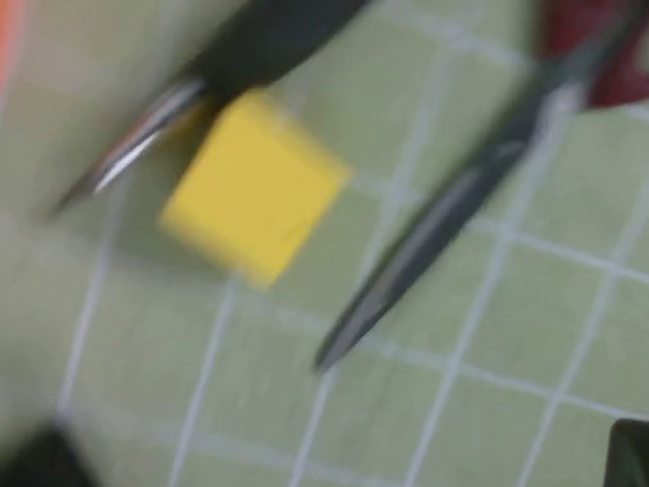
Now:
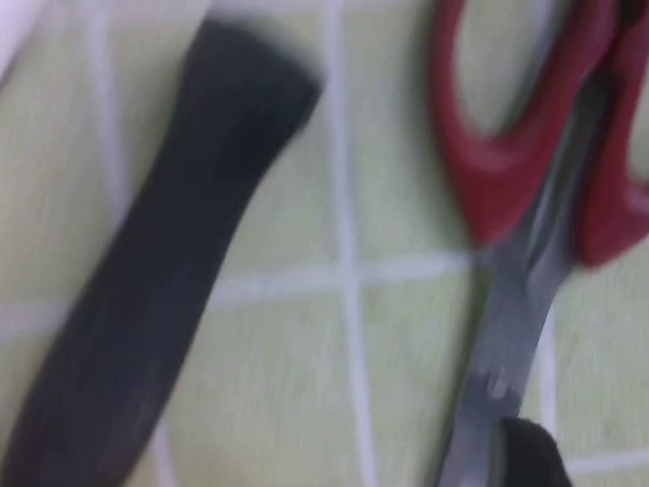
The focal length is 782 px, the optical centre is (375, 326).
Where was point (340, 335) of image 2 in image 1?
[426, 92]
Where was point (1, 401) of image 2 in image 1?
[216, 31]
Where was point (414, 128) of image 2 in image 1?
out of view
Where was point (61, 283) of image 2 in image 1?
out of view
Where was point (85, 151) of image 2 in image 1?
out of view
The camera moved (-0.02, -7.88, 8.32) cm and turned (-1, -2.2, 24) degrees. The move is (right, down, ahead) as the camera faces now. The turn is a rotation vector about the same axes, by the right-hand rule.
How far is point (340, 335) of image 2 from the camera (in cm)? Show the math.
Match in image 1: (426, 92)
Lens distortion: small
Corrected for the turn = (426, 92) rotated by (1, 2.2, -24) degrees = (353, 71)
Shift in y = 71 − 335 = -264 px
Pixels from centre = 71 − 326 = -255 px
Depth = (focal length × move down − pixels from centre × move ahead) / shift = (782 × (-7.88) − (-255) × 8.32) / (-264) = (-6162.16 − (-2121.6)) / (-264) = -4040.56 / (-264) = 15.3 cm
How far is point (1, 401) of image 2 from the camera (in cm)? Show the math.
Match in image 1: (216, 31)
Lens distortion: small
Corrected for the turn = (216, 31) rotated by (1, 2.2, -24) degrees = (137, 103)
Shift in y = 103 − 401 = -298 px
Pixels from centre = 103 − 326 = -223 px
Depth = (focal length × move down − pixels from centre × move ahead) / shift = (782 × (-7.88) − (-223) × 8.32) / (-298) = (-6162.16 − (-1855.36)) / (-298) = -4306.8 / (-298) = 14.5 cm
